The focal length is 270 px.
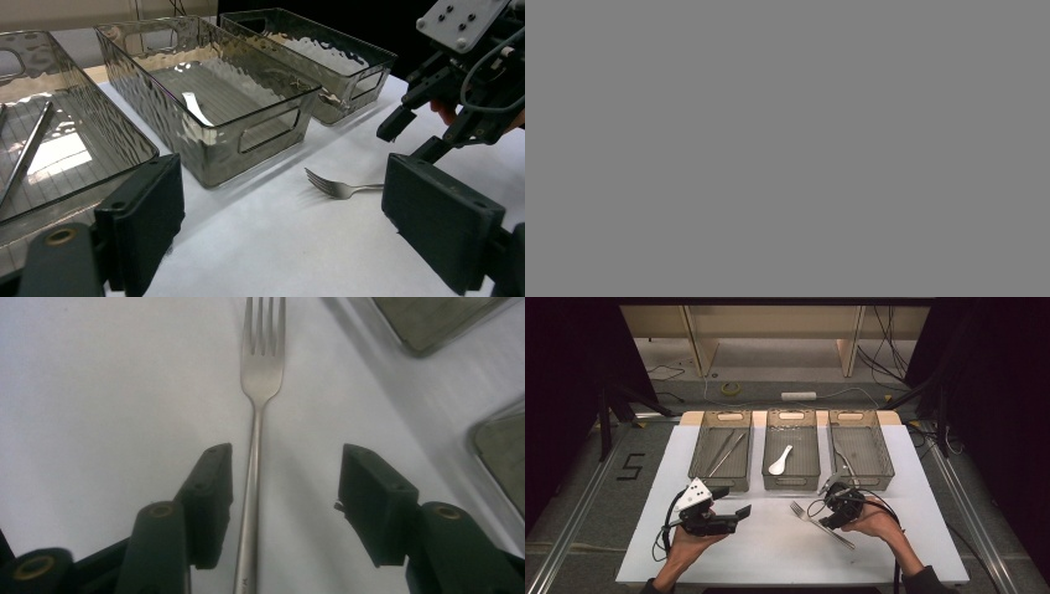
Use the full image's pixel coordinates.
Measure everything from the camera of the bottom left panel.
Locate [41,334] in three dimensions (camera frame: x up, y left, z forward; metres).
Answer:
(0.066, 0.131, 0.159)

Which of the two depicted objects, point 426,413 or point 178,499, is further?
point 426,413

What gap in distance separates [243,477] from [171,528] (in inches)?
3.52

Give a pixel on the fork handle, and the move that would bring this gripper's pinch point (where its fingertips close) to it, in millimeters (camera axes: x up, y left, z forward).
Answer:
(255, 440), offset (10, 12, 38)

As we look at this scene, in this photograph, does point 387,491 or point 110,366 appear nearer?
point 387,491

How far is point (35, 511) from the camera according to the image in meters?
0.149

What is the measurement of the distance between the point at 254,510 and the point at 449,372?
0.446 feet

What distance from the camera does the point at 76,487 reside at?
150 millimetres

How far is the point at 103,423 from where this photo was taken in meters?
0.153

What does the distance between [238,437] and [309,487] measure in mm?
49

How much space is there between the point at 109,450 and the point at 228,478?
0.093 meters

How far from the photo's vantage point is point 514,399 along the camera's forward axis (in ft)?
0.496

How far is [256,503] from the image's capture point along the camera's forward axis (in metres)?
0.148

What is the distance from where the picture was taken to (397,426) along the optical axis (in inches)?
5.94

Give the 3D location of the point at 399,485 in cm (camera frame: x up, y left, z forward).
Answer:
(-1.1, -3.7, 7.2)

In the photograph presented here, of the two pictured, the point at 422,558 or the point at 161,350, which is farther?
the point at 161,350

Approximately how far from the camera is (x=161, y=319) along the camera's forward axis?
0.159 meters

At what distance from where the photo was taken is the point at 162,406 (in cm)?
15.4
